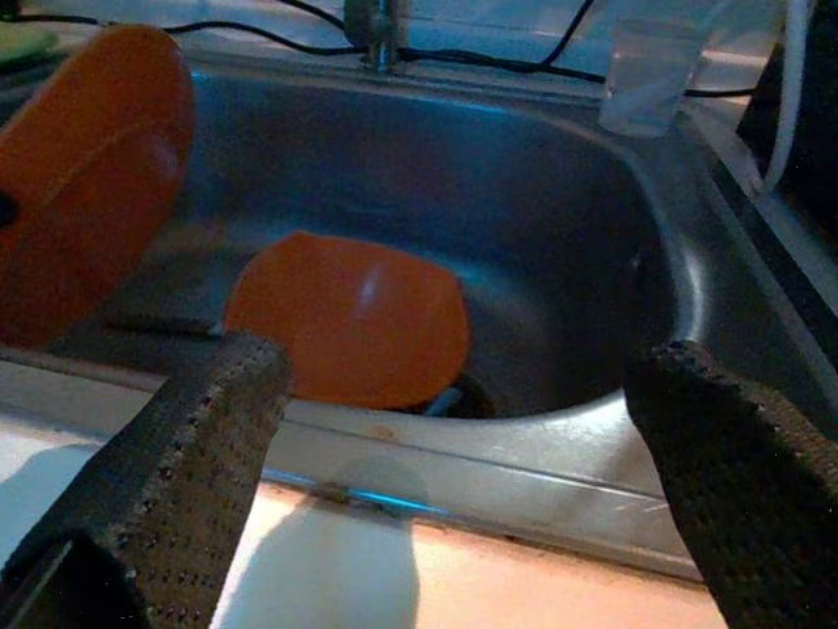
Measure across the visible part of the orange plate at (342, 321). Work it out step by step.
True size ≈ 18.9 cm
Endpoints: (228, 302), (467, 342)
Apparent size = √((467 - 228)² + (342 - 302)²) = 242 px
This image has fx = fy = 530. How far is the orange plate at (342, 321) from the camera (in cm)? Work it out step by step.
Depth = focal length × true size / apparent size = 530 × 18.9 / 242 = 41.4 cm
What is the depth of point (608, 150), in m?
0.397
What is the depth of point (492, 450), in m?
0.149
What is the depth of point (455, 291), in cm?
45.6
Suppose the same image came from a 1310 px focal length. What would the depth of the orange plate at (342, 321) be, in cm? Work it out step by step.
Depth = focal length × true size / apparent size = 1310 × 18.9 / 242 = 102.3 cm
